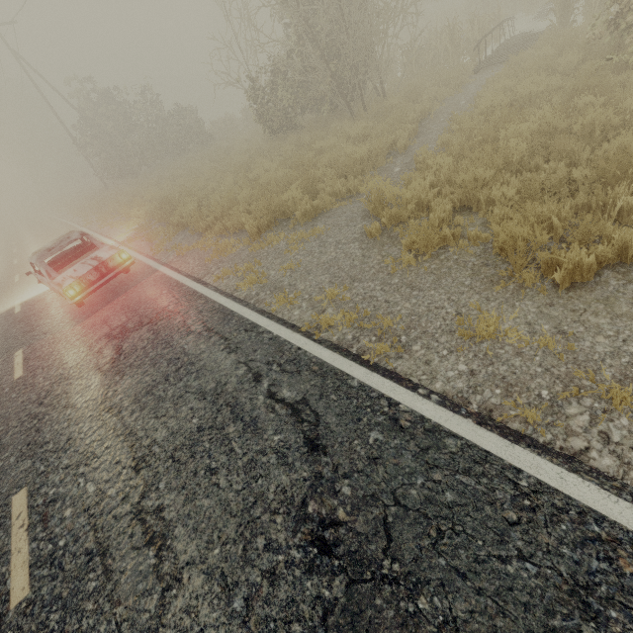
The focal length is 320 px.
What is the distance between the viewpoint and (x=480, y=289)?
404cm

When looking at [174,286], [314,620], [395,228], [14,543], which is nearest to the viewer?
[314,620]

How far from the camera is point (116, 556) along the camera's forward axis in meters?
2.87

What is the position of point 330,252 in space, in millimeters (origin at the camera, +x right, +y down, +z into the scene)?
(278, -1235, 6125)

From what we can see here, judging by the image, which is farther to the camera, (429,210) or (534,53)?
(534,53)

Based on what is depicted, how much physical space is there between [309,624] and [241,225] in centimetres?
839

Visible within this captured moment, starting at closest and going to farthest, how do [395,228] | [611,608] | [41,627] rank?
[611,608] < [41,627] < [395,228]

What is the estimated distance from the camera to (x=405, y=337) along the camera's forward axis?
3896 millimetres

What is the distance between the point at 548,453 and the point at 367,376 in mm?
1659

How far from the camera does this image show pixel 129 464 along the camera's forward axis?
143 inches

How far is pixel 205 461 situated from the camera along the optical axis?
10.9 ft

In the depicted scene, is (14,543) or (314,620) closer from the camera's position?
(314,620)

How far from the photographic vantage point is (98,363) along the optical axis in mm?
5633

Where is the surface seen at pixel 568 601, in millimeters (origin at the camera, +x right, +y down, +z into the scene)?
(1426, 1616, 1793)

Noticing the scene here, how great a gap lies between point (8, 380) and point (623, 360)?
9.73 metres

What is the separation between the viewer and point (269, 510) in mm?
2713

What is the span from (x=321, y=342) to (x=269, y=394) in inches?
37.7

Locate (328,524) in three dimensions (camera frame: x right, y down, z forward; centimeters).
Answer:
(10, 163, 248)

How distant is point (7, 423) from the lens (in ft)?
17.1

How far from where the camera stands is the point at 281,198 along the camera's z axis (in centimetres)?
823

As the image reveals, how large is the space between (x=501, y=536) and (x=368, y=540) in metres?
0.90

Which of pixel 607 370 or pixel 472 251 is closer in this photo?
pixel 607 370

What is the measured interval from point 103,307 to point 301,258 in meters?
5.09
